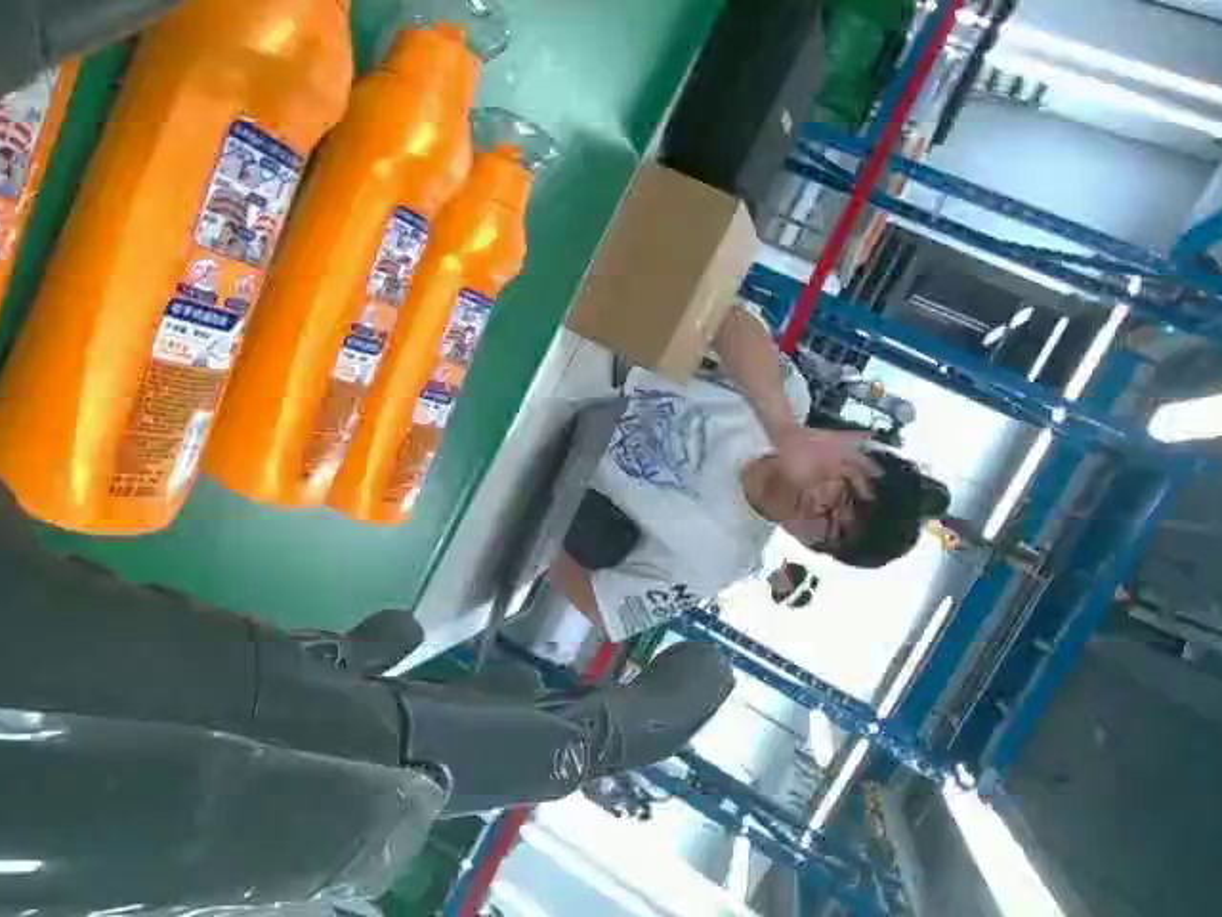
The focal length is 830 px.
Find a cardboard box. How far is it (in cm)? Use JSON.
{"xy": [678, 247], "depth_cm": 91.4}
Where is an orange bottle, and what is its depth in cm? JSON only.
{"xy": [470, 266], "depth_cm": 56.2}
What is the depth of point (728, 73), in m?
0.89
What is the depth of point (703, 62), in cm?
89.6
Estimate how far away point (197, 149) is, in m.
0.32
